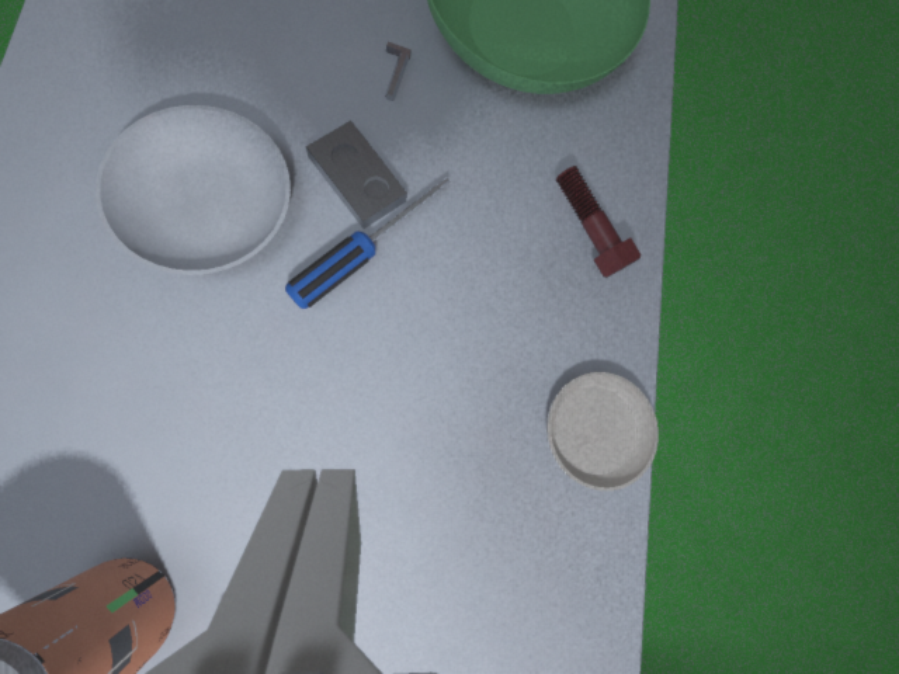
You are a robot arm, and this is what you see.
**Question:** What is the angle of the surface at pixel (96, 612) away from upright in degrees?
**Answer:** 0°

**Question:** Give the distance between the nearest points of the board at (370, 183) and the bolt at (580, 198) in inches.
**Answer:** 4.7 inches

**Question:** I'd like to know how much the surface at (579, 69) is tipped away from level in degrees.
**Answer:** 33°

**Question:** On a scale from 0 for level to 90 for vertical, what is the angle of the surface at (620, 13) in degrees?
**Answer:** 47°

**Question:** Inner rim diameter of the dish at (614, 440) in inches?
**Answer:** 3.1 inches

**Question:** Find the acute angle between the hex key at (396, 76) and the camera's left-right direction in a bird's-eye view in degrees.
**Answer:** 74°

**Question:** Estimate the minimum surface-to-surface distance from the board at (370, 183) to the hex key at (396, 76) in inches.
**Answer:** 1.6 inches

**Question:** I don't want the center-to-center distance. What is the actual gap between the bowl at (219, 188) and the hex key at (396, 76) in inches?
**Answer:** 4.0 inches

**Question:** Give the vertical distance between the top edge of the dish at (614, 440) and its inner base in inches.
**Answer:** 0.5 inches

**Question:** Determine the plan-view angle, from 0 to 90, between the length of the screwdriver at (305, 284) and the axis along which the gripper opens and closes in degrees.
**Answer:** 42°

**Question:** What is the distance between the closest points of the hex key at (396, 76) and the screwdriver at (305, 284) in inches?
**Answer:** 3.2 inches

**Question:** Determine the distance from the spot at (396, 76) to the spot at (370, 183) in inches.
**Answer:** 3.8 inches

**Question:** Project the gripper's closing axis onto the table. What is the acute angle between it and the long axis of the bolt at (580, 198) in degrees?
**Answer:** 61°

